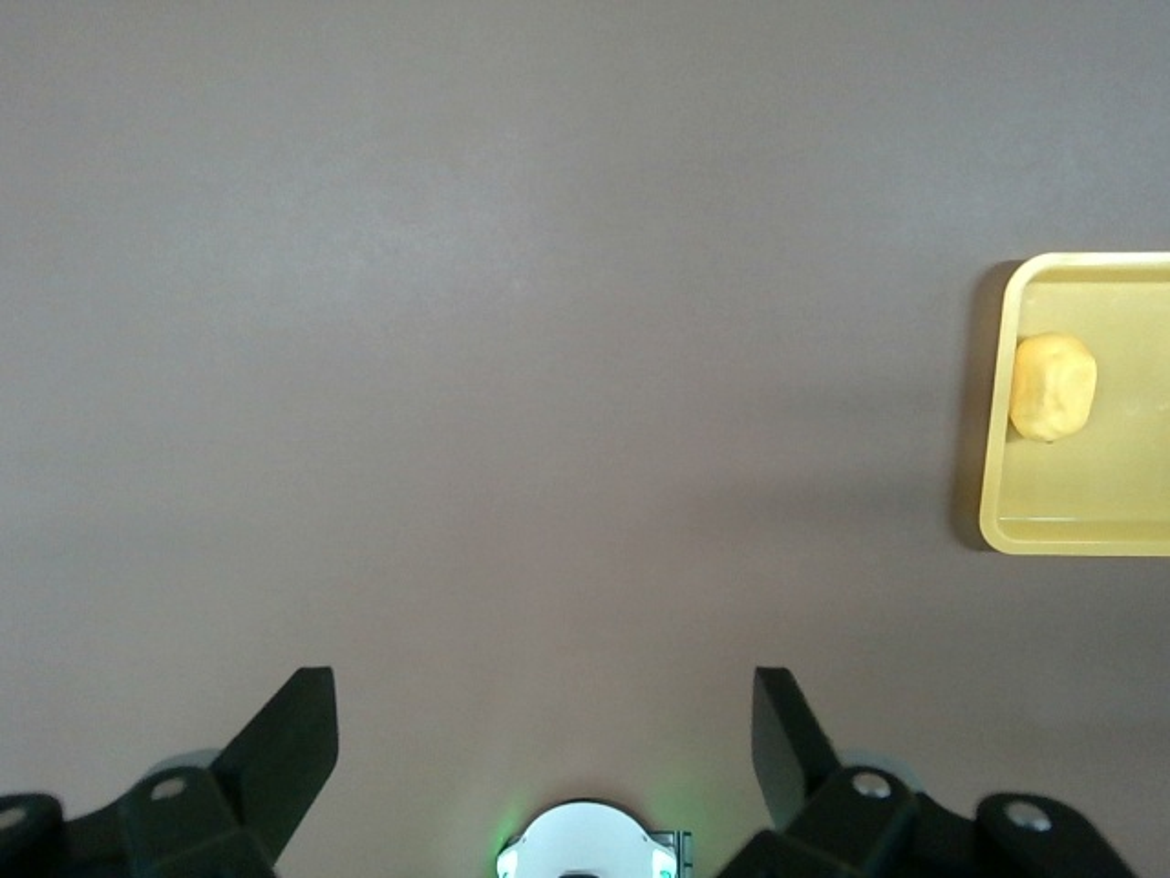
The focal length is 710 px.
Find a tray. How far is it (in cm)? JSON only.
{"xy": [1090, 492], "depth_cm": 63.6}
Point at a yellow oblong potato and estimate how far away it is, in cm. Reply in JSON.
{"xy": [1053, 375], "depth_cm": 58.4}
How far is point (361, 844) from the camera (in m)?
0.753
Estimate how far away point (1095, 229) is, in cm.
59.3
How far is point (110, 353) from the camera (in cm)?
65.9
